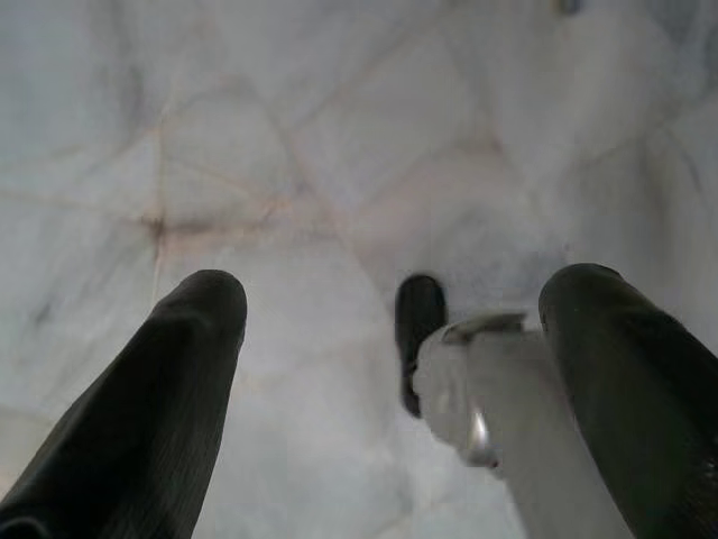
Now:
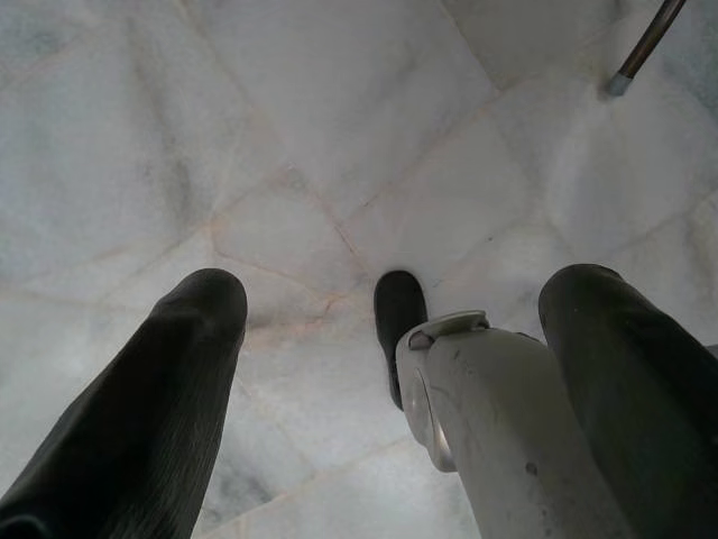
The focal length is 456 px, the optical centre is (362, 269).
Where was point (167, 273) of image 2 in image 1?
[117, 174]
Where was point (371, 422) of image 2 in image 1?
[304, 333]
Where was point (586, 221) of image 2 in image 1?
[533, 142]
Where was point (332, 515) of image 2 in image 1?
[261, 424]
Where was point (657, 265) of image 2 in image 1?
[607, 191]
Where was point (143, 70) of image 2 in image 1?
out of view
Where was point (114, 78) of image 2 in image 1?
out of view
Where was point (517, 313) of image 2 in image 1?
[459, 233]
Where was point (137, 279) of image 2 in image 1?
[88, 178]
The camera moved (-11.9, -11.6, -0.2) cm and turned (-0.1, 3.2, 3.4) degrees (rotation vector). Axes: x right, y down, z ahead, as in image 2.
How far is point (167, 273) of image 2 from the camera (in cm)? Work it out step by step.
In image 1: (117, 174)
Lens distortion: small
Corrected for the turn = (117, 174) rotated by (0.1, -3.2, -3.4) degrees = (78, 186)
Shift in x = 78 - 167 = -89 px
Pixels from centre = 78 - 362 = -284 px
Depth = (focal length · move right - pixels from centre · move ahead) / shift = (456 · (-11.9) - (-284) · (-0.2)) / (-89) = (-5426.4 - 56.8) / (-89) = -5483.2 / (-89) = 61.6 cm
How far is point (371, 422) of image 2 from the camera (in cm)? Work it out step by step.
In image 1: (304, 333)
Lens distortion: small
Corrected for the turn = (304, 333) rotated by (0.1, -3.2, -3.4) degrees = (282, 337)
Shift in x = 282 - 371 = -89 px
Pixels from centre = 282 - 362 = -80 px
Depth = (focal length · move right - pixels from centre · move ahead) / shift = (456 · (-11.9) - (-80) · (-0.2)) / (-89) = (-5426.4 - 16) / (-89) = -5442.4 / (-89) = 61.2 cm
